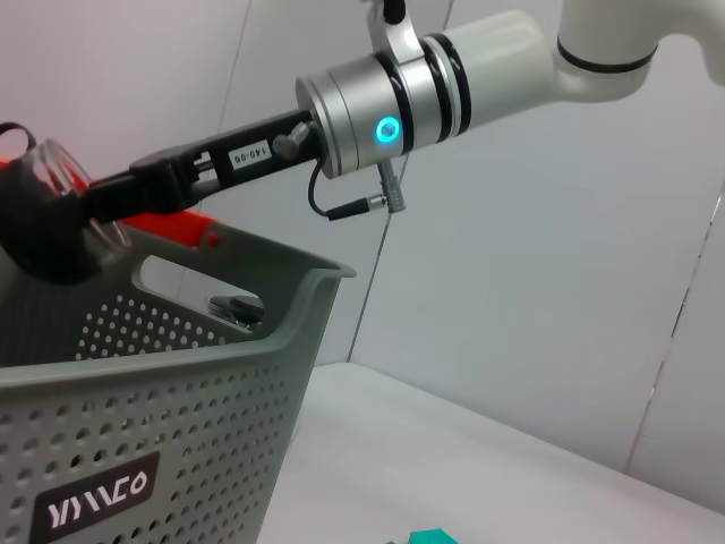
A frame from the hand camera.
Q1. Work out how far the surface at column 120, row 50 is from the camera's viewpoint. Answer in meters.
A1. 0.517 m

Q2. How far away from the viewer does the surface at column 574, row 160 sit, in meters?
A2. 0.888 m

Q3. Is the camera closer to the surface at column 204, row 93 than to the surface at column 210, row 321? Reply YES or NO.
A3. NO

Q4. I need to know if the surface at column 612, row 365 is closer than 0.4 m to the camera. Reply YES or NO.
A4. NO

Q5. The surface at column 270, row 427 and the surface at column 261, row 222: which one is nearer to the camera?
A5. the surface at column 270, row 427

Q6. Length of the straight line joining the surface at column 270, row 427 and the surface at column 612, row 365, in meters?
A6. 0.624 m

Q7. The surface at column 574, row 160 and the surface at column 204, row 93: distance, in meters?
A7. 0.501 m

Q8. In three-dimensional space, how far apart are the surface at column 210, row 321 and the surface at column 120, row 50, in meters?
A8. 0.219 m

